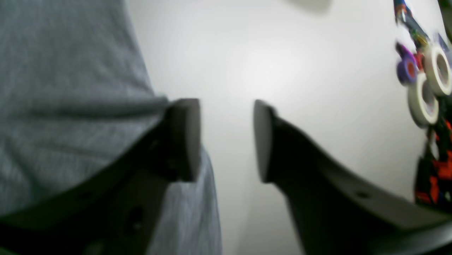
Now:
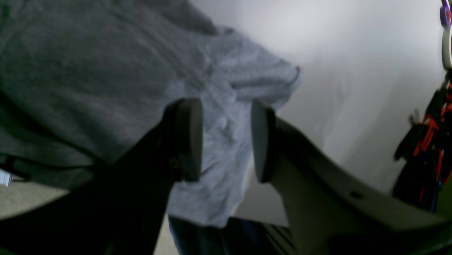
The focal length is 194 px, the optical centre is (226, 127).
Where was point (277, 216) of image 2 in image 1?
out of view
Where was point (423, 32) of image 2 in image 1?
[365, 120]
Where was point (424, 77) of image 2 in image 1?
[390, 155]
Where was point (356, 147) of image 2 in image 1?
out of view
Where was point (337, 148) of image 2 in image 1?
out of view
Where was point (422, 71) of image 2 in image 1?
[384, 152]
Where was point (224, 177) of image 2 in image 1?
out of view
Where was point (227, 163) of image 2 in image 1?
out of view
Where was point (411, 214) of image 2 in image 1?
on the gripper
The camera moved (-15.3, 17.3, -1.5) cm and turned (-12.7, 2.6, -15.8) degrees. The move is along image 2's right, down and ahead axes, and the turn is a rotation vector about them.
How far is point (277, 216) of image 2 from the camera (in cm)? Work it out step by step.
In image 1: out of view, so can't triangulate
Estimated depth ≈ 31.3 cm
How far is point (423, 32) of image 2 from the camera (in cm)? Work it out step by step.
In image 1: (365, 120)
Lens distortion: small
With the camera's turn undone = (365, 120) rotated by (12.7, -2.6, 15.8) degrees = (356, 114)
Parallax in y = 114 - 32 = 82 px
Pixels from centre = 114 - 127 = -13 px
Depth = (focal length · move down - pixels from centre · move ahead) / parallax = (194 · 17.3 - (-13) · (-1.5)) / 82 = (3356.2 - 19.5) / 82 = 3336.7 / 82 = 40.7 cm
